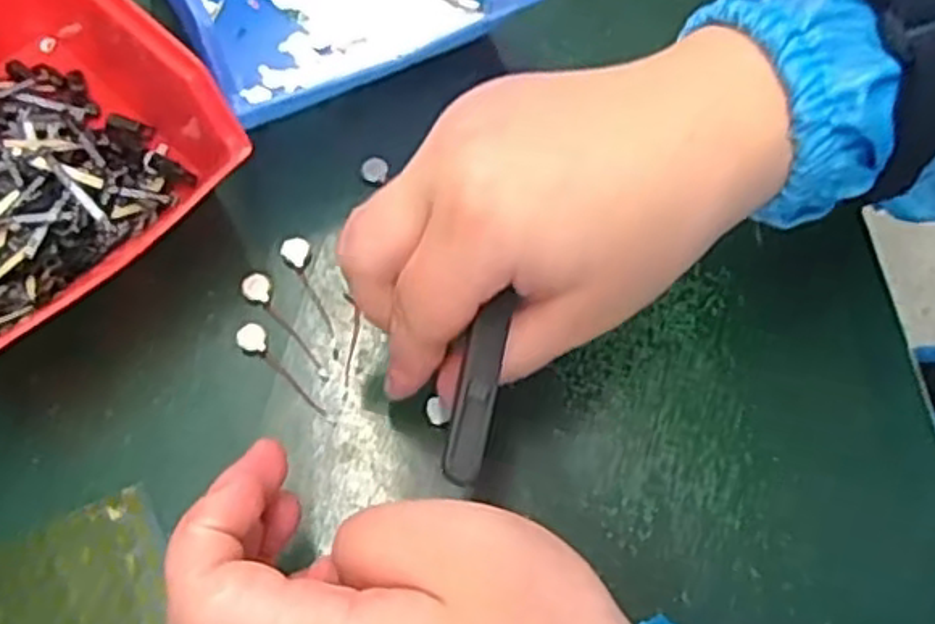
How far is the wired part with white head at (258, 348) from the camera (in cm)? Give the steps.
Opposite edges: (250, 322), (327, 422)
Actual size ≈ 4.2 cm
Apparent size = √((327 - 250)² + (422 - 322)²) = 126 px
Focal length ≈ 900 px
Distance = focal length × actual size / apparent size = 900 × 4.2 / 126 = 30.0 cm
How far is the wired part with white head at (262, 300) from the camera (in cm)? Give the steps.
Opposite edges: (249, 274), (320, 378)
Actual size ≈ 4.4 cm
Apparent size = √((320 - 249)² + (378 - 274)²) = 126 px
Distance = focal length × actual size / apparent size = 900 × 4.4 / 126 = 31.4 cm
